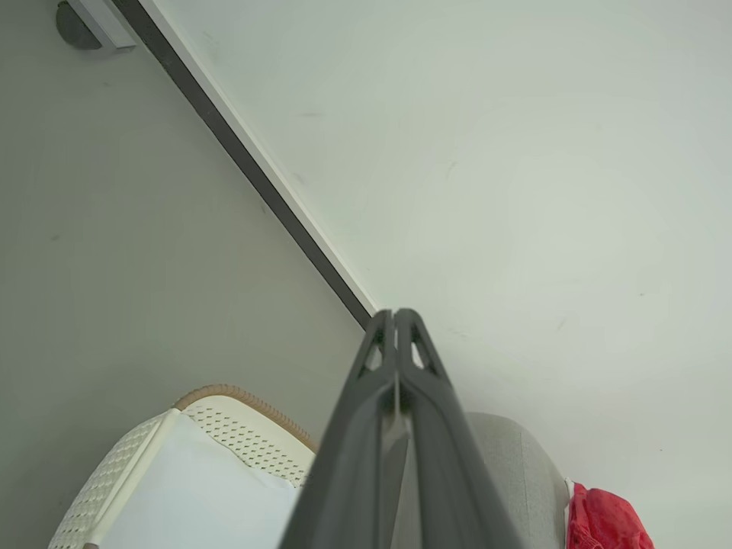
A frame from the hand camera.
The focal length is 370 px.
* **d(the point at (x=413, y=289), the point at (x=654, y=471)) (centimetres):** 92.6
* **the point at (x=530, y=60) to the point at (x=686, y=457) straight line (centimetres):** 111.7
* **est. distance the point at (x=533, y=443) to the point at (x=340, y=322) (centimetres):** 47.6
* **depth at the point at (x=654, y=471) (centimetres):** 98.5
